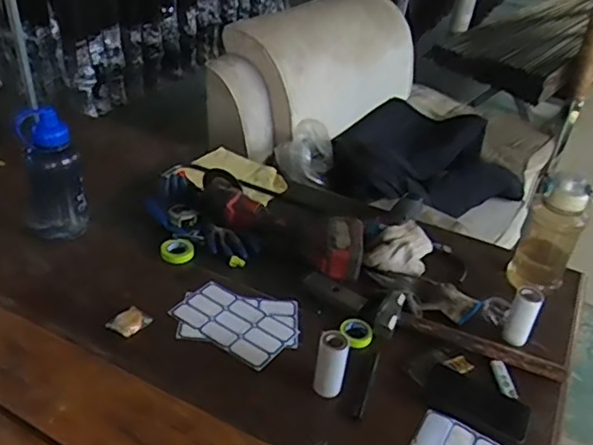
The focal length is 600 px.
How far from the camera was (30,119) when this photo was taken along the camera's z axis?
1.061m

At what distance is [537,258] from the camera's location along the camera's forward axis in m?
1.145

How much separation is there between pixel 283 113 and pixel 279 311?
1013mm

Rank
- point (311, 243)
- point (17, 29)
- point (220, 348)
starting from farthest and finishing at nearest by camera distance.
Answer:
point (17, 29) > point (311, 243) > point (220, 348)

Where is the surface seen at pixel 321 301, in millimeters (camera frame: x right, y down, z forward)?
(45, 145, 1102)

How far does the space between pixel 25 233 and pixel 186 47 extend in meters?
1.739

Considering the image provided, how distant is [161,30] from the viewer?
251.5 centimetres

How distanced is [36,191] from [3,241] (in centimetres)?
13.9

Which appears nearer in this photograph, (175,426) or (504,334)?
(175,426)

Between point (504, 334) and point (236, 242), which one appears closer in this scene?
point (504, 334)

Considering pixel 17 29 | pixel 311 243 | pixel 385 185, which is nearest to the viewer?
pixel 311 243

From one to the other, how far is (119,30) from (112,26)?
2.10 inches

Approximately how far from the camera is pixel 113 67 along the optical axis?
2236 mm

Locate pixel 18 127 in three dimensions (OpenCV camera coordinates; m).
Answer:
(-0.509, -0.174, 1.063)

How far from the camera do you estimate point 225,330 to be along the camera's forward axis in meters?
1.018

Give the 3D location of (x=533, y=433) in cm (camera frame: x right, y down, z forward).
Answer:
(34.7, 31.0, 89.8)

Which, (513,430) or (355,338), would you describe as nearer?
(513,430)

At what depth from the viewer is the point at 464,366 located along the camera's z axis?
972mm

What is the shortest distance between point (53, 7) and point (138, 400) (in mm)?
1954

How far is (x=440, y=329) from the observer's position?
40.61 inches

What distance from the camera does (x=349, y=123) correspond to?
2.474 metres

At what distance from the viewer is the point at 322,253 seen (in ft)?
3.745

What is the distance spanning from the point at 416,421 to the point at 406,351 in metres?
0.126
